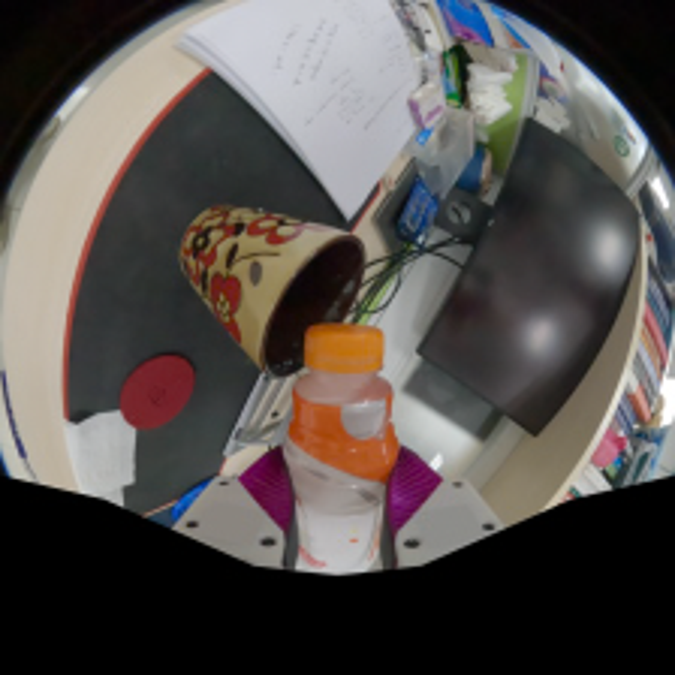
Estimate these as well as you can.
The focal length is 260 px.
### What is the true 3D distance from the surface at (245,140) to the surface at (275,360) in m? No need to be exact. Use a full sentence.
The surface at (275,360) lies at a distance from the surface at (245,140) of about 0.15m.

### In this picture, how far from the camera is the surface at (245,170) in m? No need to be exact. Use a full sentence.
The photo places the surface at (245,170) at a depth of 0.15m.

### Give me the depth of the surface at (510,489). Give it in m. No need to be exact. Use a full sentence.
Measured from the camera, the surface at (510,489) is 0.35m away.

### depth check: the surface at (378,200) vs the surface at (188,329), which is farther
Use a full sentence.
From the camera's viewpoint, the farther of the surface at (378,200) and the surface at (188,329) is the surface at (378,200).

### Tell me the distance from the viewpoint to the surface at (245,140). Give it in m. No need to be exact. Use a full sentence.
From the viewpoint of this photo, the surface at (245,140) is 0.13m away.

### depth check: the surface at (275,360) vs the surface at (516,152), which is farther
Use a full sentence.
Of the pair the surface at (275,360) and the surface at (516,152), the one farther out is the surface at (516,152).

